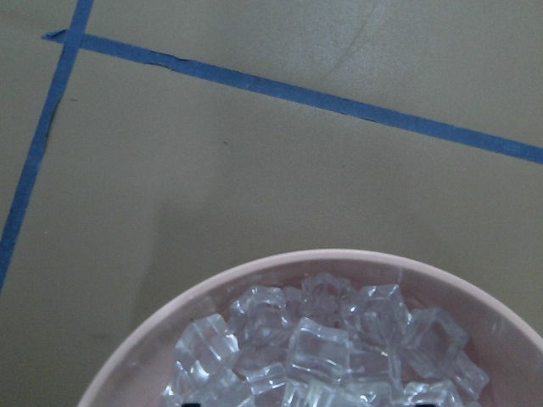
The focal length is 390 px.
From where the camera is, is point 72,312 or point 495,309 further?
point 72,312

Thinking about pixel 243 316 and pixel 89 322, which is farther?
pixel 89 322

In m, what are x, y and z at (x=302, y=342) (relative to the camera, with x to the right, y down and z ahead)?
(0.014, 0.065, 0.182)

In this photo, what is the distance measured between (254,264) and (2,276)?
184 mm

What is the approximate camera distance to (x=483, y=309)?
146 mm

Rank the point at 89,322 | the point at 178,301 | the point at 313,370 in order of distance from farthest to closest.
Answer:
the point at 89,322
the point at 313,370
the point at 178,301

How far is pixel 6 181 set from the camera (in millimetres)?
239

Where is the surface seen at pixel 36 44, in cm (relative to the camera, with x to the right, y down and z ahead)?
(-14.9, -9.9, 24.6)

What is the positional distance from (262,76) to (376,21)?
81mm

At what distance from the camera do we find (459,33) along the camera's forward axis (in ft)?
0.82

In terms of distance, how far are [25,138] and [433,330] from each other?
0.25 meters

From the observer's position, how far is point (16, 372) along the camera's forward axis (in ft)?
0.76

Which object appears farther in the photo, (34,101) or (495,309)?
(34,101)

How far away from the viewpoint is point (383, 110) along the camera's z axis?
0.804 feet

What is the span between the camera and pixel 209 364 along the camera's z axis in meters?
0.18

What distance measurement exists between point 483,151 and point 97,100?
24.2 cm

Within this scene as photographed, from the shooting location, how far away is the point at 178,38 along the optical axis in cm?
24.7

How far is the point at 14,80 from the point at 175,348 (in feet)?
0.64

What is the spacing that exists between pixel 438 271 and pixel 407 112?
5.34 inches

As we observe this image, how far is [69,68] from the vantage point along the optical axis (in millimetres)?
245

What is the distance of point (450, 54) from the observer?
24.9 centimetres

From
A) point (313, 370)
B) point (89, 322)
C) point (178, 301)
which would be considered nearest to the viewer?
point (178, 301)

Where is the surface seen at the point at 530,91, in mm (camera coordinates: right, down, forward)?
(163, -70, 247)
